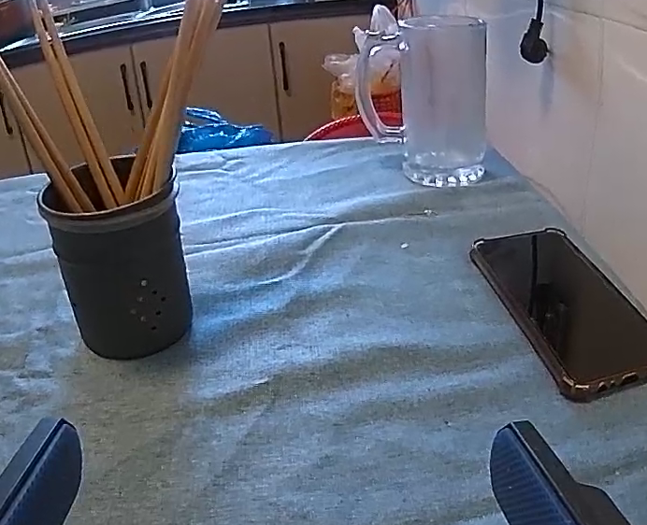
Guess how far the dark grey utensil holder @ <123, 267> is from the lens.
30.0 centimetres
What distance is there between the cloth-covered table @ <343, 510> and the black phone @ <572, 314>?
19.1 centimetres
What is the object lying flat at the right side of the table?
A smartphone
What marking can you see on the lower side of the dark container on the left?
A cluster of small holes or dots
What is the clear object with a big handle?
A glass mug
